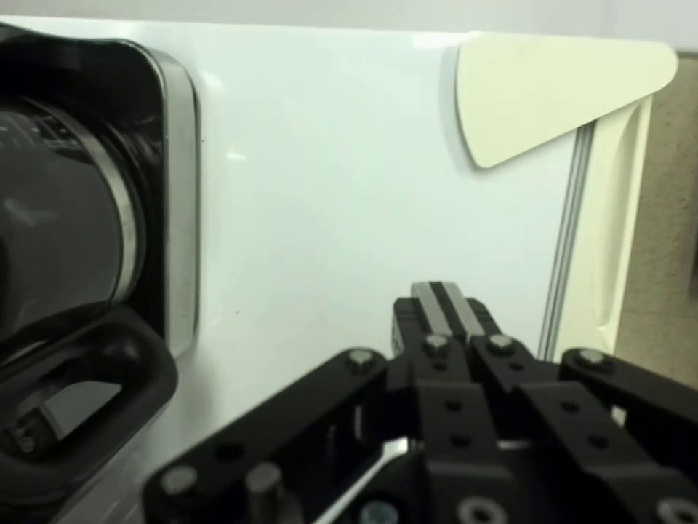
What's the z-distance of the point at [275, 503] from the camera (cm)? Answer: The camera is 8.6 cm from the point at [275, 503].
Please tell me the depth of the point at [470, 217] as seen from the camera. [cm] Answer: Close to 31.5 cm.
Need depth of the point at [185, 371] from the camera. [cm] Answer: Roughly 36.1 cm.
